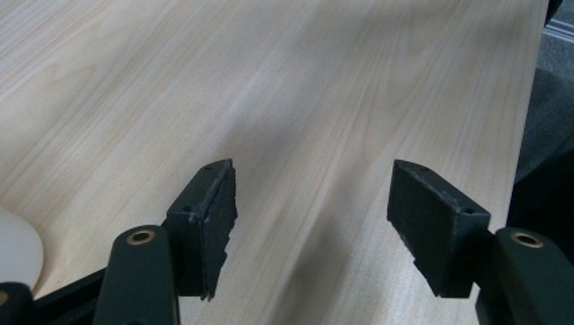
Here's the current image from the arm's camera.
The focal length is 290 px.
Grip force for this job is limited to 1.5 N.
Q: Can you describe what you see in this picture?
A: Two black gripper fingers are spread apart over a light wood-grain surface, with part of a white rounded object on the left and a dark area on the right.
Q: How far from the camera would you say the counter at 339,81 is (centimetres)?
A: 17.0 cm
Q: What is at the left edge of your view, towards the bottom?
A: It is a smooth, white, rounded object that is only partly in view.
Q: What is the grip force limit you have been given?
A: 1.5 N
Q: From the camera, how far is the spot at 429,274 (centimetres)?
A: 8.0 cm
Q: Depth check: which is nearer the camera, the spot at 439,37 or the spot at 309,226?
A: the spot at 309,226
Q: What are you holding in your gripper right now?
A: Nothing, it's empty.
